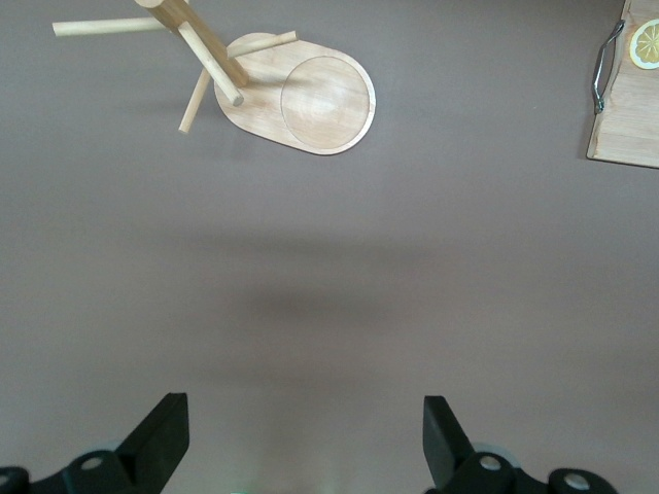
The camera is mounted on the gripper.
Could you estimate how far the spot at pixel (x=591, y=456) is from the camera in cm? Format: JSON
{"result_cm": 68.6}
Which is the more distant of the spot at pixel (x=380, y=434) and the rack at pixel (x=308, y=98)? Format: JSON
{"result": "spot at pixel (x=380, y=434)"}
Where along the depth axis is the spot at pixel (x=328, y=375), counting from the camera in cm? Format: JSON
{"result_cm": 63.6}
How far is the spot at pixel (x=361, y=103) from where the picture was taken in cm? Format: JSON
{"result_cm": 54.1}
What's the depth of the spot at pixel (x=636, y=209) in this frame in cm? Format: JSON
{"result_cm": 58.3}
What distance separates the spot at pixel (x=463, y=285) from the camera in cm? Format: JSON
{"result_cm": 60.5}
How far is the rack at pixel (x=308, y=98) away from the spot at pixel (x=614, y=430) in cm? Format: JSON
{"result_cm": 73.8}
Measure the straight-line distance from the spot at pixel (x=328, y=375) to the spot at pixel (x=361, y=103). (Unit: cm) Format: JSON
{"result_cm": 41.2}
